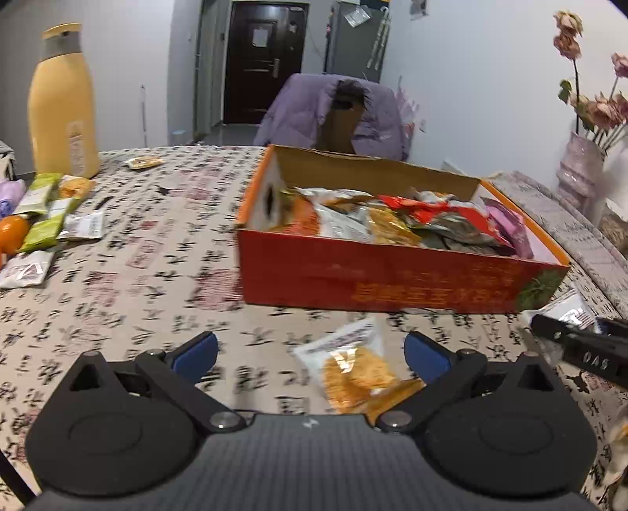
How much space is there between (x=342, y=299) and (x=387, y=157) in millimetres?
1041

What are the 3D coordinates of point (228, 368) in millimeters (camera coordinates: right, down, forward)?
(-55, 70, 181)

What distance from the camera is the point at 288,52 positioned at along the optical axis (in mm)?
3617

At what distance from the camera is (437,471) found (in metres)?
0.042

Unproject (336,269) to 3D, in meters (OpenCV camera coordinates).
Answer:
(0.018, 0.005, 0.207)

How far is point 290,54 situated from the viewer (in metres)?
3.640

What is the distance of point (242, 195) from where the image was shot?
0.392m

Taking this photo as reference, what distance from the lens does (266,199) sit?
278 mm

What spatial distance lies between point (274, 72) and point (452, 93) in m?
3.442

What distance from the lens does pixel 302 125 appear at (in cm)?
105.3

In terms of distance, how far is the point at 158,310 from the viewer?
0.689ft

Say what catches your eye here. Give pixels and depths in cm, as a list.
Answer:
- orange cracker [356,370]: 16.7 cm

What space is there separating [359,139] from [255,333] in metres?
1.055

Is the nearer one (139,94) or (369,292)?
(369,292)

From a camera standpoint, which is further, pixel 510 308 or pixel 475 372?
pixel 510 308

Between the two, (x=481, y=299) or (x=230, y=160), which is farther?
(x=230, y=160)

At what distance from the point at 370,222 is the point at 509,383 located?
199 mm
